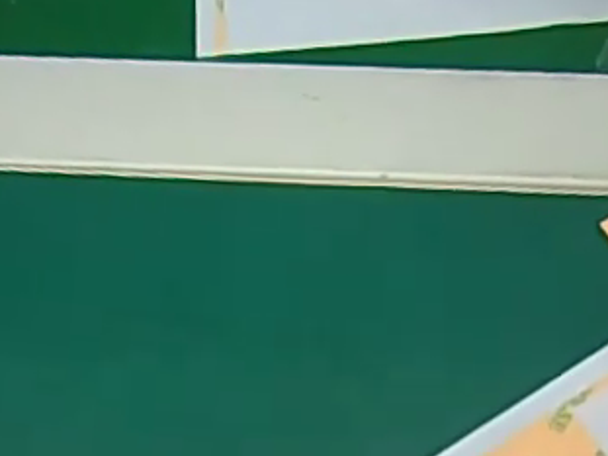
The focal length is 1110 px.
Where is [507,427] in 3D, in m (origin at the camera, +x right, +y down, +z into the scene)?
(0.050, 0.049, 0.275)

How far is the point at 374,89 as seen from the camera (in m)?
0.335

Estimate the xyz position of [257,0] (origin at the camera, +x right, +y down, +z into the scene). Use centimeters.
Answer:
(-1.5, -7.4, 36.2)

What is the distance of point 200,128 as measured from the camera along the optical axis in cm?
33.0

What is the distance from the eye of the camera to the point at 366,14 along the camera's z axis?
35.8cm

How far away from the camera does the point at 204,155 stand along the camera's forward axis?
0.325m

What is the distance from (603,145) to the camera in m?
0.312

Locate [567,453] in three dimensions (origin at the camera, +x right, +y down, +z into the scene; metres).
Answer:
(0.064, 0.054, 0.270)

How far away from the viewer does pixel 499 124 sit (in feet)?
1.050

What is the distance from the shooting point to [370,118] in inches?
12.89

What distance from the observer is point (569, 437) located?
272 mm

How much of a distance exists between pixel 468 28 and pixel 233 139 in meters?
0.088

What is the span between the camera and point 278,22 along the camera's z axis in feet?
1.172
